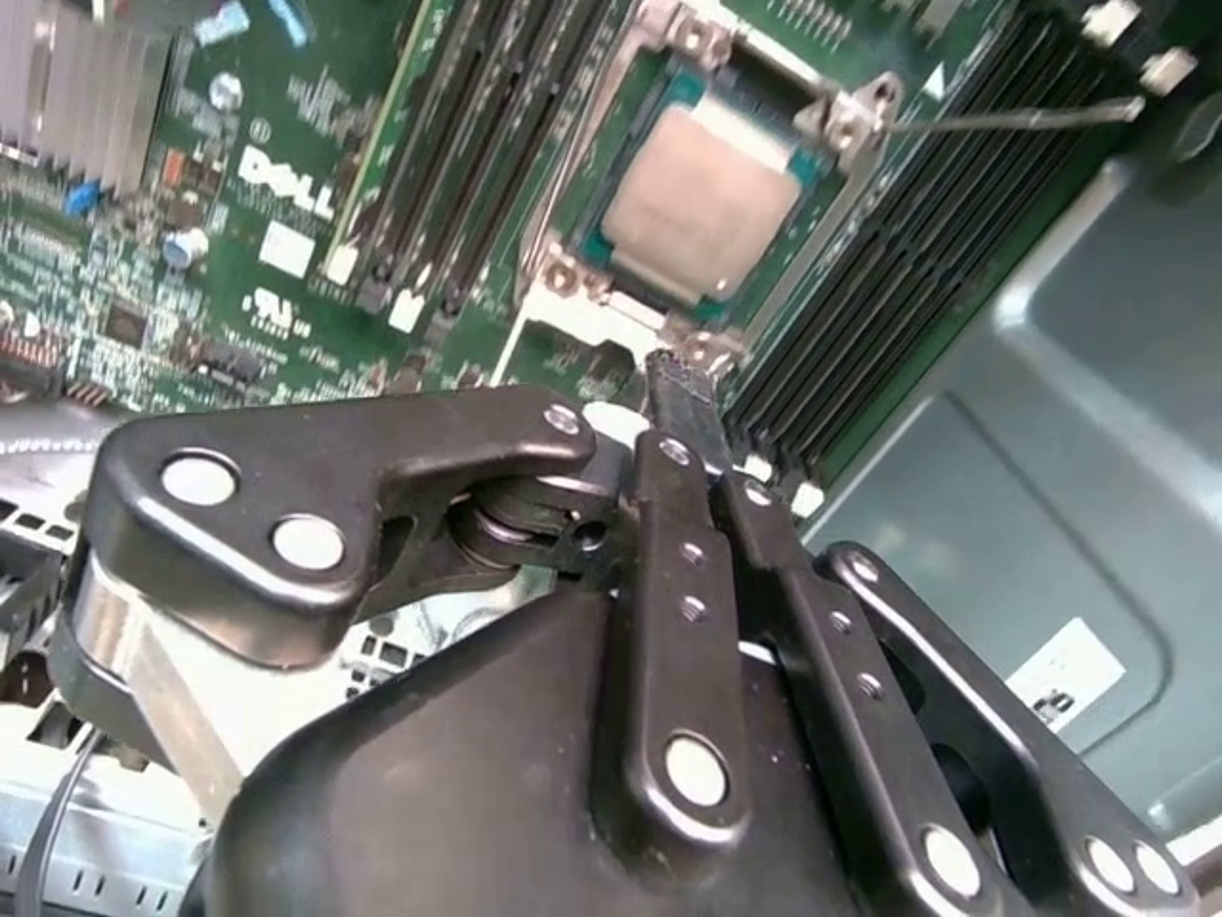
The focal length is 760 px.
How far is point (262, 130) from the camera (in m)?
0.20
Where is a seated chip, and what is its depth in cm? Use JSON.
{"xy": [707, 195], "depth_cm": 20.0}
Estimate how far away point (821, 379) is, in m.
0.23
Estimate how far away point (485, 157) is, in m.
0.20
